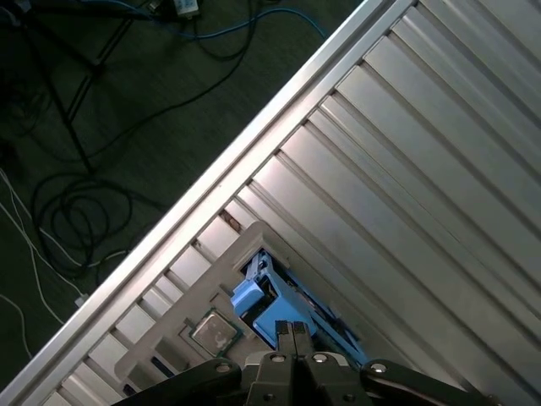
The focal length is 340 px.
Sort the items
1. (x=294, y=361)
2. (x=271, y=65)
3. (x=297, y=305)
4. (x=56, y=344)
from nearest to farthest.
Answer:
(x=294, y=361) < (x=297, y=305) < (x=56, y=344) < (x=271, y=65)

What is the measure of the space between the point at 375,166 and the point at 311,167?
0.063 m

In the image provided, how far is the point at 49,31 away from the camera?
903 millimetres

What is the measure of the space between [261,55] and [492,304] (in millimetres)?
1053

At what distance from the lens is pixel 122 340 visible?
1.084 ft

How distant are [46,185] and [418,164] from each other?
1.253 meters

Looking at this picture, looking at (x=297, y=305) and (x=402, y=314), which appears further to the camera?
(x=402, y=314)

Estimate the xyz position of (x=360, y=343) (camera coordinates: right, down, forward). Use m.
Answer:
(0.088, 0.133, 0.325)

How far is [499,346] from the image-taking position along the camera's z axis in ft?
1.089

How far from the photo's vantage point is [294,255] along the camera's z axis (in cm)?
32.2

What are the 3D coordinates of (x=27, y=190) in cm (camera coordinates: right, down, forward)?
(-85.7, -5.9, 116.5)

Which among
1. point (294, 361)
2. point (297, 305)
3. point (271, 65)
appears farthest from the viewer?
point (271, 65)

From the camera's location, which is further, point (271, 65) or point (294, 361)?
point (271, 65)

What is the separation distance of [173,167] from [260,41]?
52.9 cm

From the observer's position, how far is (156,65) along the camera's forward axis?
114.5 cm

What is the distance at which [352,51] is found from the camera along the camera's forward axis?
1.056 feet

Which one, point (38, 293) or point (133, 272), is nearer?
point (133, 272)

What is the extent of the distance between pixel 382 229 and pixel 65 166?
1.182 meters

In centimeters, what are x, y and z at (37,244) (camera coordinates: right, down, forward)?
(-82.9, 13.0, 117.7)

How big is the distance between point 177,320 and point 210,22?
3.666 ft

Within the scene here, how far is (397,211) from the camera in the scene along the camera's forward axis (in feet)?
1.078

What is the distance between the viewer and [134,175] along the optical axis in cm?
115.5

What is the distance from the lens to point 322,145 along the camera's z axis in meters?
0.326
